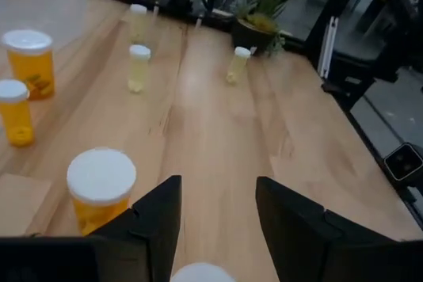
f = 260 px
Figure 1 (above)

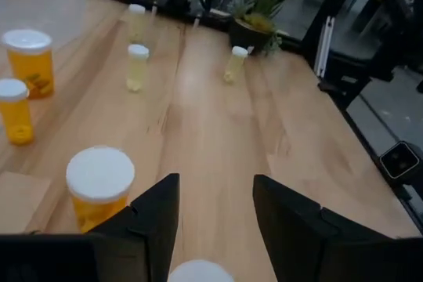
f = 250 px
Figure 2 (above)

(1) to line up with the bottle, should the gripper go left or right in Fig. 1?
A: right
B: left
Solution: B
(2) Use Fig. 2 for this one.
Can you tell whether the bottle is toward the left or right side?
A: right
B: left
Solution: B
